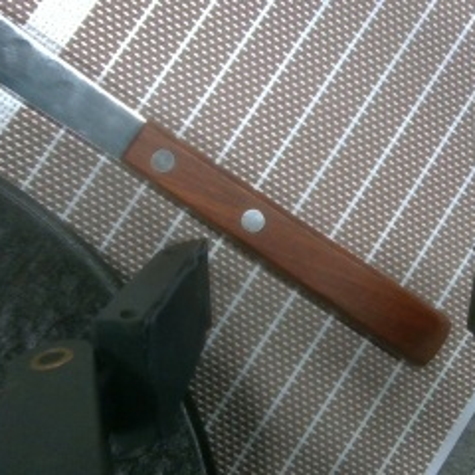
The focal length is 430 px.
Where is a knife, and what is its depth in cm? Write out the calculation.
Location: (380, 309)
Edge pixels: (154, 185), (183, 142)
Apparent size = sqrt((183 - 154)^2 + (185 - 142)^2) = 52 px
Actual size: about 1.3 cm
Depth = focal length * actual size / apparent size = 430 * 1.3 / 52 = 10.8 cm
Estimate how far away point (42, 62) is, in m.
0.11
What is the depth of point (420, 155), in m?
0.13
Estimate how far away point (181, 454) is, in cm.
8.7
